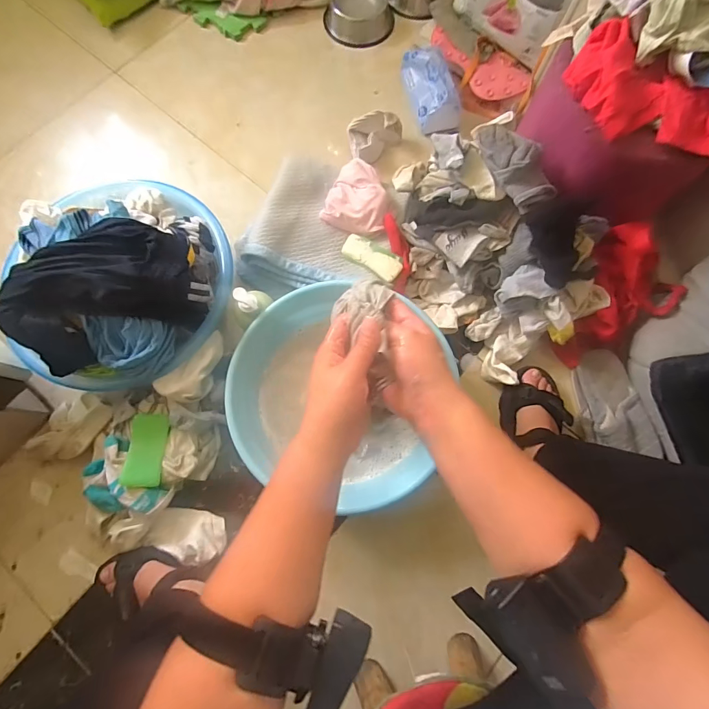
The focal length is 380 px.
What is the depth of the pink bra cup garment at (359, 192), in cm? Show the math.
Edge pixels: (370, 165), (339, 229)
Real span ≈ 13.8 cm
Span in pixels = √((370 - 339)² + (229 - 165)²) = 71 px
Distance from the camera = focal length · real span / span in pixels = 380 · 13.8 / 71 = 73.9 cm
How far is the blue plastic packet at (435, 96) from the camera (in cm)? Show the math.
Edge pixels: (416, 47), (445, 133)
Real span ≈ 19.8 cm
Span in pixels = √((445 - 416)² + (133 - 47)²) = 91 px
Distance from the camera = focal length · real span / span in pixels = 380 · 19.8 / 91 = 82.7 cm
